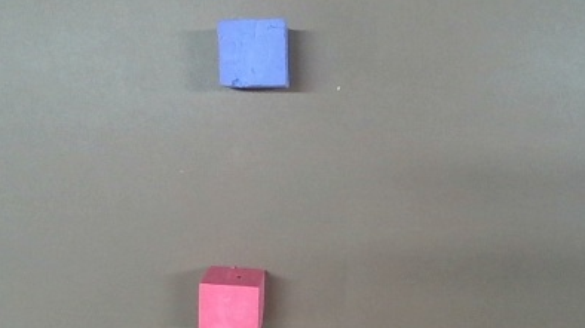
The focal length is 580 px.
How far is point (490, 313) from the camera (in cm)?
62.8
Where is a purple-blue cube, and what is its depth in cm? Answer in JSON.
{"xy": [254, 54], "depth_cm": 52.5}
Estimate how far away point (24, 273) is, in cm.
62.9
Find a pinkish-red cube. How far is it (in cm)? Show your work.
Location: (232, 304)
Edges: (198, 302), (265, 306)
Apparent span = √((265 − 198)² + (306 − 302)²) = 67 px
Physical span ≈ 6.6 cm
Depth = focal length × physical span ÷ apparent span = 580 × 6.6 ÷ 67 = 57.1 cm
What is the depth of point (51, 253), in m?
0.624
